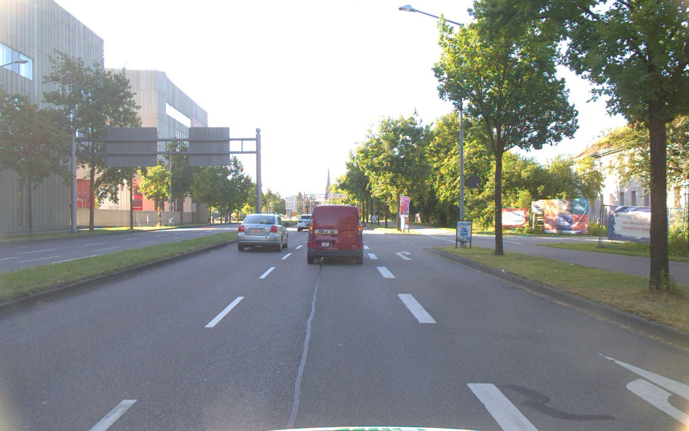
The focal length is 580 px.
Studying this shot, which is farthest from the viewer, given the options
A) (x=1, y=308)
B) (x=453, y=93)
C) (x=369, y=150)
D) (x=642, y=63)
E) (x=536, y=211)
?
(x=369, y=150)

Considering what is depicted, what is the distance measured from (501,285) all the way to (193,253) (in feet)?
36.5

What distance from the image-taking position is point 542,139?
757 inches

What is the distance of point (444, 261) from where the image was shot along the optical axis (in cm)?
1989

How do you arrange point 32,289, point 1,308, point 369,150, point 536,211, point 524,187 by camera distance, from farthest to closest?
point 524,187 → point 369,150 → point 536,211 → point 32,289 → point 1,308

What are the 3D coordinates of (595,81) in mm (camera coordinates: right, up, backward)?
(4948, 2503, -11670)

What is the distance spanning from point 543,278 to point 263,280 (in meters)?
6.32

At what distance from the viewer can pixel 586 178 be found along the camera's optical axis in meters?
50.4

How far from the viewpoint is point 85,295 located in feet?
35.1

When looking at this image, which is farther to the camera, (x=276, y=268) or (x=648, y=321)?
(x=276, y=268)

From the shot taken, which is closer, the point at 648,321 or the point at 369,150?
the point at 648,321

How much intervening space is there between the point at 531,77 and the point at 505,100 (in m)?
1.14

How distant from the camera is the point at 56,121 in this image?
4553 cm

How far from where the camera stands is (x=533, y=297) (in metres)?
11.2

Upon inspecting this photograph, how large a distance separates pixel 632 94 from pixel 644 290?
3306mm

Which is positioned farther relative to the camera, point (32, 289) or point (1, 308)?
point (32, 289)

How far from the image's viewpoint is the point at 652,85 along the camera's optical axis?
9.85m

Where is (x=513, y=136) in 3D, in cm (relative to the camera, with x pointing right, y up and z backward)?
(539, 236, -1910)

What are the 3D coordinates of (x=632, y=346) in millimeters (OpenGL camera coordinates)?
(3438, -1558, -7051)

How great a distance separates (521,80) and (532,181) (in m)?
34.7

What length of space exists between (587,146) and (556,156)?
29.2 m

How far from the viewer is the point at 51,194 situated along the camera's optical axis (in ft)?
185

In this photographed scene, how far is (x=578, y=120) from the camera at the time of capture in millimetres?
19415
